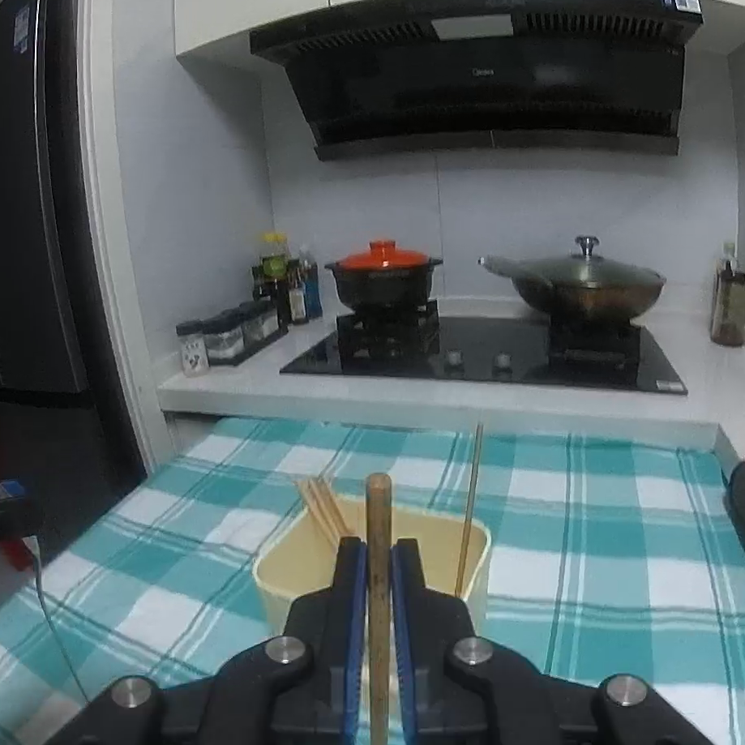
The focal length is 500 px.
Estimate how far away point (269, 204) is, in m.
1.284
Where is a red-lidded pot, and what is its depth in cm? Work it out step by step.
Pixel: (383, 276)
Edge pixels: (335, 280), (433, 272)
Apparent span = √((433 − 335)² + (280 − 272)²) = 98 px
Actual span ≈ 20.1 cm
Distance = focal length × actual span ÷ apparent span = 500 × 20.1 ÷ 98 = 102.6 cm
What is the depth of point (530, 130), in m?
0.942
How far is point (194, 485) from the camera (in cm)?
70.0
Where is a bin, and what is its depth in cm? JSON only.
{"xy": [295, 572], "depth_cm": 39.5}
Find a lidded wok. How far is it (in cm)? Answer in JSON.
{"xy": [578, 280], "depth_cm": 78.6}
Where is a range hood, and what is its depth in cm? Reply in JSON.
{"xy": [477, 70], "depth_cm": 83.9}
